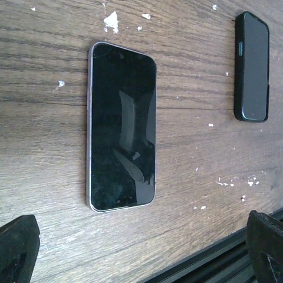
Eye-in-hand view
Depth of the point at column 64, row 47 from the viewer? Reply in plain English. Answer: Looks like 0.19 metres.
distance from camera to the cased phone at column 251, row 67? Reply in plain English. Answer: Maybe 0.33 metres.
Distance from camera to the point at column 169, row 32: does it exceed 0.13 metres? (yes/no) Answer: Yes.
